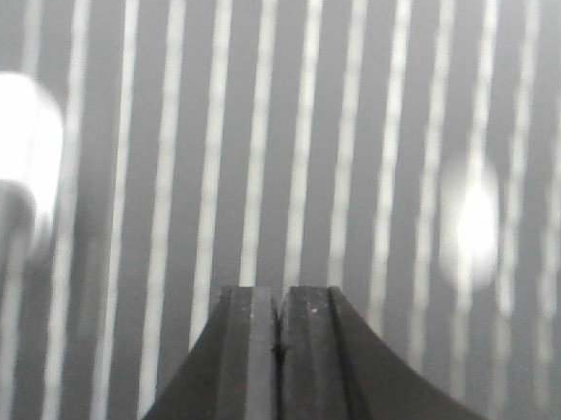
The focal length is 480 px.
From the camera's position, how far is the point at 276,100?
18.6 centimetres

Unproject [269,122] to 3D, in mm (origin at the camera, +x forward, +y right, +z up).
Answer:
(186, -4, 34)

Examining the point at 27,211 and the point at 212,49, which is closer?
the point at 212,49

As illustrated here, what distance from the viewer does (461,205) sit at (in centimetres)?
19.8

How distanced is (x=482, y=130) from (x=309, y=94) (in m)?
0.073

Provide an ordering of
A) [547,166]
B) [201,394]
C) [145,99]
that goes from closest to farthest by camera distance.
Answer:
[201,394]
[145,99]
[547,166]

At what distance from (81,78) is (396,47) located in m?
0.125

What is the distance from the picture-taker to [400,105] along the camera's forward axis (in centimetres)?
19.3

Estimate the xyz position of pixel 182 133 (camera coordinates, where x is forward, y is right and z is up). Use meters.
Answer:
(0.181, -0.037, 0.029)

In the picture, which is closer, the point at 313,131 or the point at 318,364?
the point at 318,364

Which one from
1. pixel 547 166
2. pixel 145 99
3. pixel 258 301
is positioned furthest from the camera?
pixel 547 166

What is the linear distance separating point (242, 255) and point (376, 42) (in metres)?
0.101

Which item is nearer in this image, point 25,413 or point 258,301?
point 258,301

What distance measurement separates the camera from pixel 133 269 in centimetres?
18.4

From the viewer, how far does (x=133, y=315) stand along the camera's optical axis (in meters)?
0.186

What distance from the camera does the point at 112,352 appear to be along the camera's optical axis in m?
0.188

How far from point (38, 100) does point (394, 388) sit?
0.606ft

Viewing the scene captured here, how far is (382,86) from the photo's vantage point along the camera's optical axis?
0.629 feet

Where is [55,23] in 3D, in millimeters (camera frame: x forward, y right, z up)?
(184, -87, 73)

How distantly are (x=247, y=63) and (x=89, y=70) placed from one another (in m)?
0.061

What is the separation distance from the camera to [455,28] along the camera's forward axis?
19.3cm

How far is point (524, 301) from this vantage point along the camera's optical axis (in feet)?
0.660
